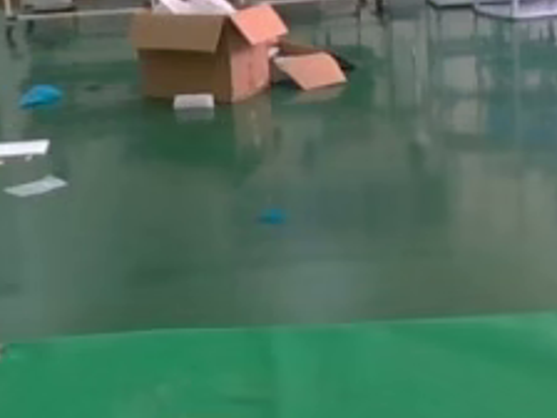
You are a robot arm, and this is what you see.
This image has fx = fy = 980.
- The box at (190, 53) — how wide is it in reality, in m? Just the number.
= 0.348
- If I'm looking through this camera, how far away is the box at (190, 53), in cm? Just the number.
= 440.9
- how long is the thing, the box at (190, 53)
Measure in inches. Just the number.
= 23.2
